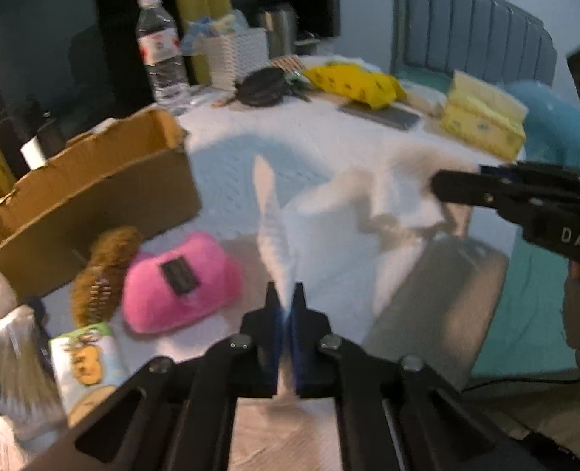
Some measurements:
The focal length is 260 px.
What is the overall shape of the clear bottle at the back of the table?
Roughly cylindrical, with a narrower neck
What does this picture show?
A black gripper holds up a piece of white cloth over a cluttered table, with another dark mechanical arm reaching in from the right.
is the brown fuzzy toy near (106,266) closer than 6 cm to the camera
No
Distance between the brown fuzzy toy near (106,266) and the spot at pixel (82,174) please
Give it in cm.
Roughly 16.5 cm
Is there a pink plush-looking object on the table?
Yes, a pink plush-looking object with a dark patch is on the table.
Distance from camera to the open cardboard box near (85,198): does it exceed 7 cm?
Yes
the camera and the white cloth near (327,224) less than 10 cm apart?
No
